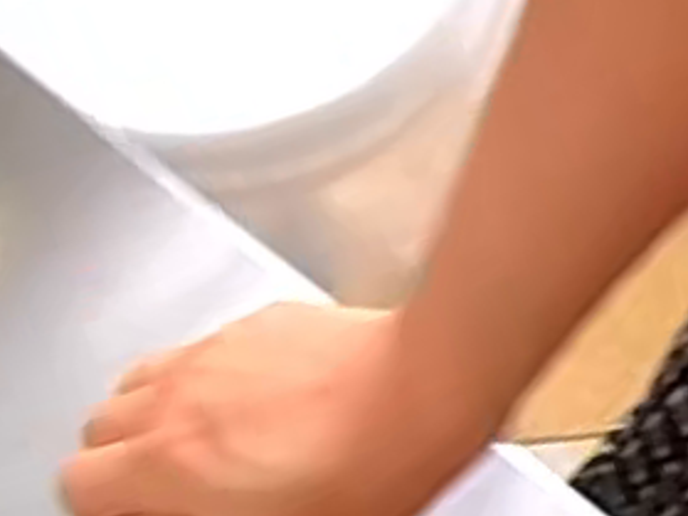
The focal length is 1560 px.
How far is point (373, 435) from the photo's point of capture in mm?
429

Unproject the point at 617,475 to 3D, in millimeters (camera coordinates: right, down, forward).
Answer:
(142, 113, 802)

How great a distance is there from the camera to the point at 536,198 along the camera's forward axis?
0.381 metres

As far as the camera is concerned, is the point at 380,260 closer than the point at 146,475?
No

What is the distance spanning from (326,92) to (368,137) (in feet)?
0.158

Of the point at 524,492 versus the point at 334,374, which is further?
the point at 524,492

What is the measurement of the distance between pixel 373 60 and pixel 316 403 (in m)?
0.534

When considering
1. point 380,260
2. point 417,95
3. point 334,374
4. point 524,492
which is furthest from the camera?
point 380,260

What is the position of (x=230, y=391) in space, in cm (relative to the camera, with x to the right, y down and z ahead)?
(-3.2, 3.8, 45.6)

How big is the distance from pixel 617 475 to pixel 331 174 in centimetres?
30.8

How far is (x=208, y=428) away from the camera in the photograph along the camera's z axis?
451mm

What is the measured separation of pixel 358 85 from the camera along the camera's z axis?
0.947m

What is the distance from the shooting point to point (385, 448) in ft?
1.409

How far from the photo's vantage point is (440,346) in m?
0.414

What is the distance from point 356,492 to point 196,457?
47 mm

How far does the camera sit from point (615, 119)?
364mm

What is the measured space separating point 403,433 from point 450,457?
16 millimetres

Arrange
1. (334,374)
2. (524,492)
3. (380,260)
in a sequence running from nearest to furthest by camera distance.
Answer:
(334,374), (524,492), (380,260)

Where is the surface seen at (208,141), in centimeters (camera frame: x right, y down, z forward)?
(-8.1, -7.0, 95.0)

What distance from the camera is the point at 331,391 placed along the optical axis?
0.439 meters

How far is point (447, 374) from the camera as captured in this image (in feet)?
1.369

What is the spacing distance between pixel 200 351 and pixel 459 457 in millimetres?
88

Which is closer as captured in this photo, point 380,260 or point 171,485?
point 171,485
